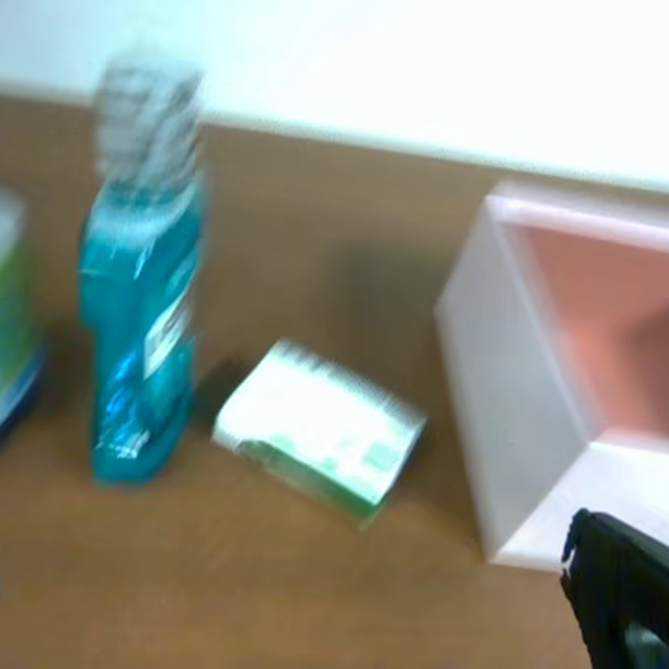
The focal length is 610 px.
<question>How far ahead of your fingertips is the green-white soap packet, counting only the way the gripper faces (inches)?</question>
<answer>About 6.8 inches.</answer>
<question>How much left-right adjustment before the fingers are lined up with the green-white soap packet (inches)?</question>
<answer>0.5 inches right.</answer>
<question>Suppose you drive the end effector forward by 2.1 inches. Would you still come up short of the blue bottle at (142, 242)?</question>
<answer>Yes.</answer>
